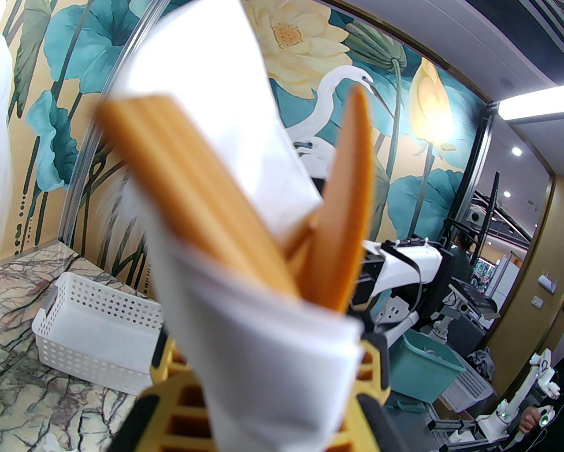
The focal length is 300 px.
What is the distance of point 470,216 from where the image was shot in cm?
65.0

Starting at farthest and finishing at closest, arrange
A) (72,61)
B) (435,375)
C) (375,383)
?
(435,375)
(72,61)
(375,383)

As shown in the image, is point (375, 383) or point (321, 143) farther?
point (321, 143)

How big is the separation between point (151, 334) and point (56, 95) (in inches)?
23.23

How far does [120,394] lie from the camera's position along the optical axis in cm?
38.5

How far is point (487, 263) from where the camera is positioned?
3507 millimetres

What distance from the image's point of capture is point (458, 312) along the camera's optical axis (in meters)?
0.728

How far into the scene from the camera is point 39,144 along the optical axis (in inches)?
20.75

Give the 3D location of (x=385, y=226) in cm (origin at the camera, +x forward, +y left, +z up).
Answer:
(72.1, -33.9, -2.4)

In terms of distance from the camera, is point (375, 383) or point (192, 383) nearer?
point (192, 383)

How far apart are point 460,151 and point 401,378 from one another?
0.692 meters

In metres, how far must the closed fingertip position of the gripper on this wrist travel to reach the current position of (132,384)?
0.421

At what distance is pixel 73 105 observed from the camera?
58.7cm

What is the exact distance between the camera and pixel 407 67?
0.647m

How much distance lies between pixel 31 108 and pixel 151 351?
580mm

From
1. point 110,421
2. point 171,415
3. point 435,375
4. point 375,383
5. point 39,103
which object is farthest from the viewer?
point 435,375

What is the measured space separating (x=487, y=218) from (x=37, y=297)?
3.300 feet

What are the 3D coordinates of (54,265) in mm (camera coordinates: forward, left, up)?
(607, 513, -124)

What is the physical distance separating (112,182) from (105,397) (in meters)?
0.572

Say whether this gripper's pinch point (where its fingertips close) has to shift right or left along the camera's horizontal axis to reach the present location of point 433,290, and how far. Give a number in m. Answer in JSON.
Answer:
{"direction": "right", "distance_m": 0.290}

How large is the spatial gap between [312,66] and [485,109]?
555 mm

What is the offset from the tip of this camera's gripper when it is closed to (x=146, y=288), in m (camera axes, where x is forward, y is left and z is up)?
(0.698, 0.309, -0.161)

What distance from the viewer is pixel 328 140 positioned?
27.61 inches

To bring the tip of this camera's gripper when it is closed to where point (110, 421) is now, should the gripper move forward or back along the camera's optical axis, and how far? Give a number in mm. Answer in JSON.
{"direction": "forward", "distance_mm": 230}

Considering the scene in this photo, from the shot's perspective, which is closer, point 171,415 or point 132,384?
point 171,415

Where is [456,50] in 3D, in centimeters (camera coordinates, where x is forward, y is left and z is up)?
(162.2, -162.9, 135.1)

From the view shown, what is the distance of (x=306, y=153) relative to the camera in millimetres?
711
